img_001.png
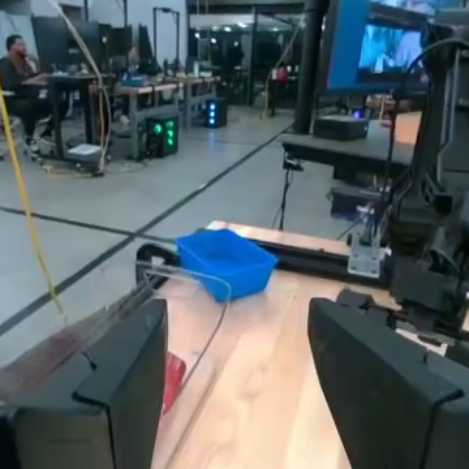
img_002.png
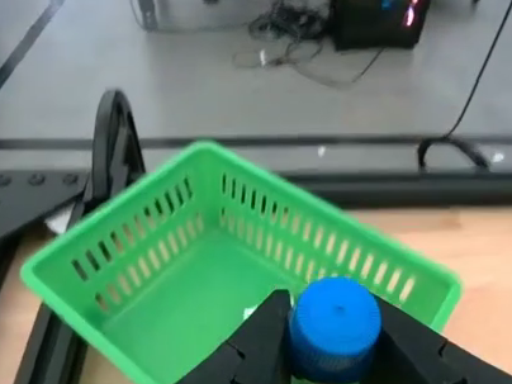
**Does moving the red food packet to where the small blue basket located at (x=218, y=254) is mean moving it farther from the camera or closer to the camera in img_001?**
farther

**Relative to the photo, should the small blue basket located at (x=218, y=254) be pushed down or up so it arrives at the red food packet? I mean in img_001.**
down

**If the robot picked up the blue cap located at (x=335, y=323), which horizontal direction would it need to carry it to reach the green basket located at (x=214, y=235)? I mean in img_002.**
left

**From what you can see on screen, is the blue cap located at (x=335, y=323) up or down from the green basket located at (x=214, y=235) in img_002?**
down

